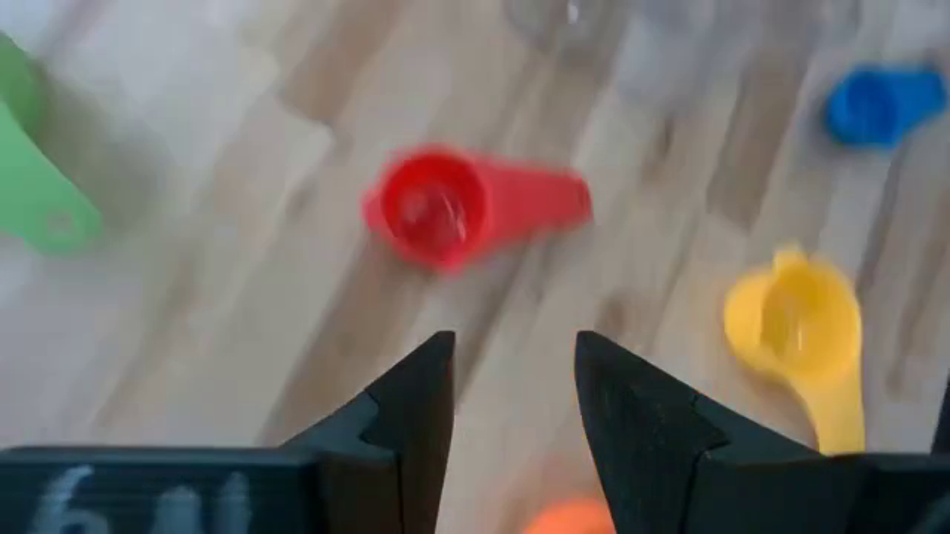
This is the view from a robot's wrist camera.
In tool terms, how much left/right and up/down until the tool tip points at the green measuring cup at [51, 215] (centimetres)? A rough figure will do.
Move 20 cm to the left and 1 cm up.
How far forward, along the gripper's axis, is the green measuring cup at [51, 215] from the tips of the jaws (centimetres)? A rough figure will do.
10 cm.
